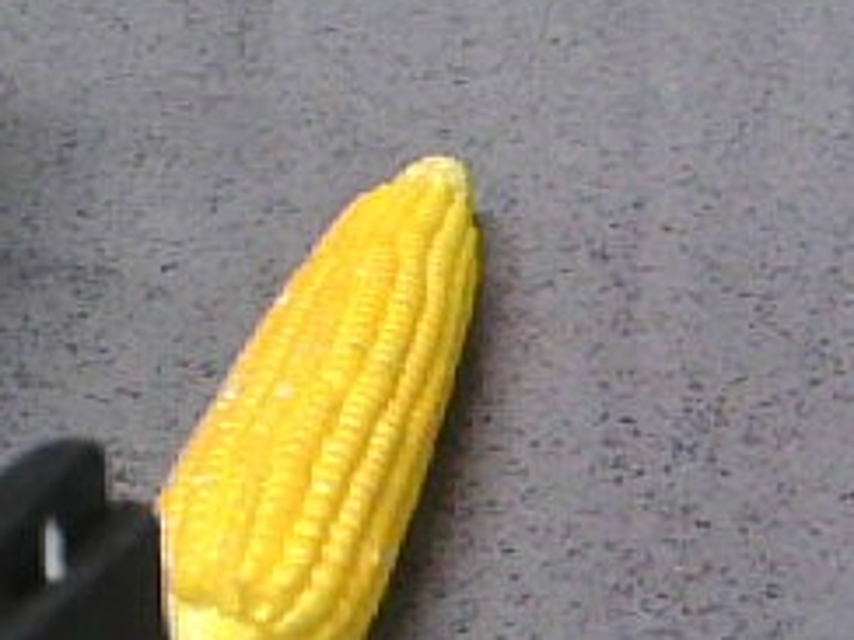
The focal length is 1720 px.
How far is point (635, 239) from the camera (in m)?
0.51
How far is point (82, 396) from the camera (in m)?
0.44
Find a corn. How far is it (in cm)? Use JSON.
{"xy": [292, 487], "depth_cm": 35.5}
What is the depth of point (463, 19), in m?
0.61
